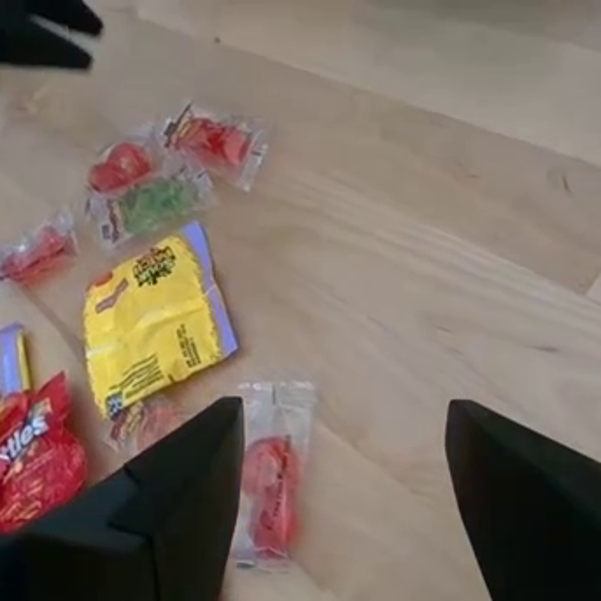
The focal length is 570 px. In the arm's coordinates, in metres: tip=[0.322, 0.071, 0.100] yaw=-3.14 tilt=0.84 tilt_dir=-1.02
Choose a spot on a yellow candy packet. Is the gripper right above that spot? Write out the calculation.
Yellow candy packet: pixel (155, 312)
Going straight down, the gripper lands at: (480, 460)
Offset right in the picture ≈ -0.144 m
Offset up in the picture ≈ 0.075 m
Picture right, in the arm's axes = (cos(yaw), sin(yaw)) = (cos(-3.14), sin(-3.14)) = (-1.000, -0.002)
Picture up, in the arm's axes = (-sin(yaw), cos(yaw)) = (0.002, -1.000)
Move = offset right · picture right + offset up · picture up = -0.144 · (-1.000, -0.002) + 0.075 · (0.002, -1.000) = (0.144, -0.075) m
Goal = tip + move = (0.322, 0.071) + (0.144, -0.075) = (0.466, -0.004) m
Length of the move = √(0.144² + (-0.075)²) = 0.162 m
Lined up (within 0.02 m)? 0.162 ≥ 0.02, so no
